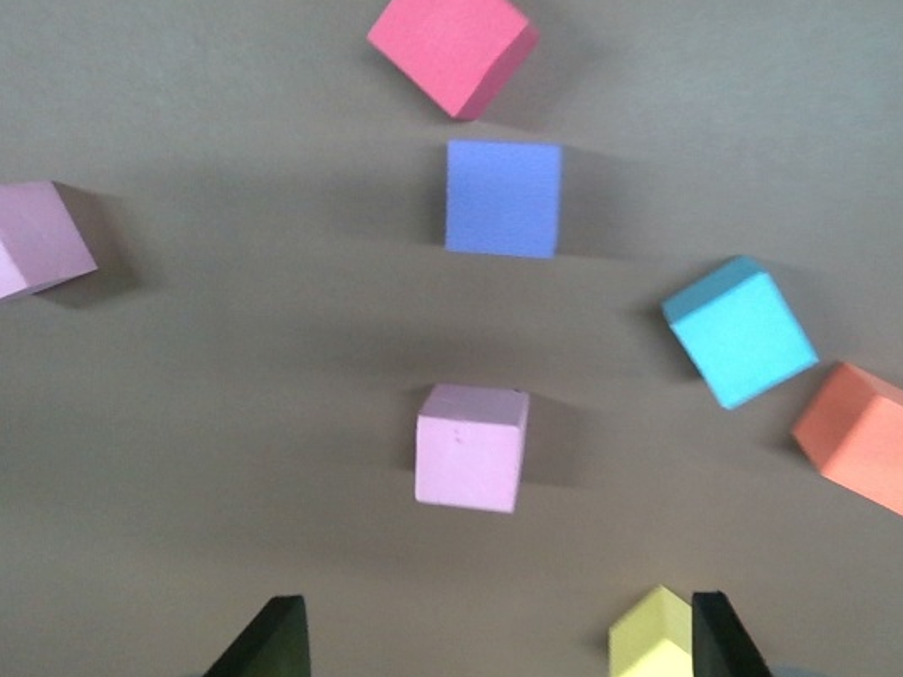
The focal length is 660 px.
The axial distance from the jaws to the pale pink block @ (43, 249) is 0.26 m.
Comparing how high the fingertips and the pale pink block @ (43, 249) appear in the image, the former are lower.
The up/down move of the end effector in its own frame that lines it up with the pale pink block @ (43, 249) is 0.10 m up.
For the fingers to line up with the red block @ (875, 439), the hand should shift 0.20 m right.
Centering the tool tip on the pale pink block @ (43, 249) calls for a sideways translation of 0.30 m left.
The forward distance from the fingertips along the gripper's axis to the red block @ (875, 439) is 0.21 m.
